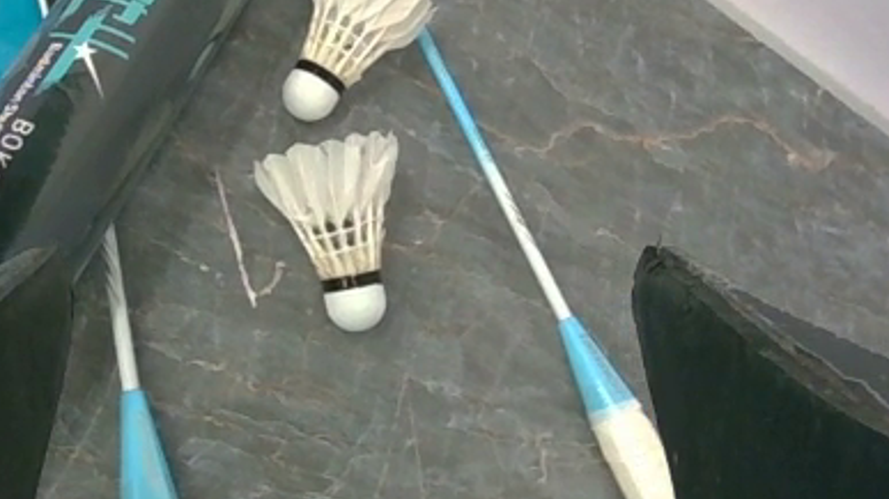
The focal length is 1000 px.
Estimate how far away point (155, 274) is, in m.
0.433
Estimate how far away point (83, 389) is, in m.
0.403
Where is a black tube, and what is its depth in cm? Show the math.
Pixel: (33, 180)
Edges: (4, 78), (138, 175)
Span in the image = sqrt((138 - 4)^2 + (175 - 78)^2) = 165 px
Actual span ≈ 6.1 cm
Distance = focal length * actual span / span in the image = 1000 * 6.1 / 165 = 37.0 cm
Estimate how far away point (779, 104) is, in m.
0.587
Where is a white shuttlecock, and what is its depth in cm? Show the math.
Pixel: (322, 180)
Edges: (326, 141), (326, 311)
Span in the image = 311 - 141 = 170 px
Actual span ≈ 7.6 cm
Distance = focal length * actual span / span in the image = 1000 * 7.6 / 170 = 44.7 cm
